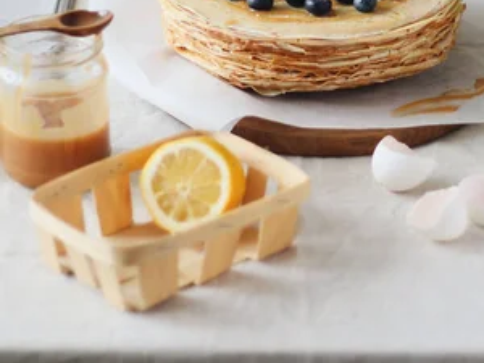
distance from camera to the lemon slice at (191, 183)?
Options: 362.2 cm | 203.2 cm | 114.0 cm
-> 114.0 cm
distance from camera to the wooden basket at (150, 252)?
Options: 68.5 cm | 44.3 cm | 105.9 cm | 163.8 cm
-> 105.9 cm
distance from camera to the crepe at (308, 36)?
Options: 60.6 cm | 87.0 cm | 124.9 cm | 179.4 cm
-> 124.9 cm
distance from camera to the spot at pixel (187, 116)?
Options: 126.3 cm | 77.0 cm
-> 126.3 cm
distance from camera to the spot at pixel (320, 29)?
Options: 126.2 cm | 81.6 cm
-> 126.2 cm
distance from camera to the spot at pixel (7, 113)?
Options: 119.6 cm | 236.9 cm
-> 119.6 cm
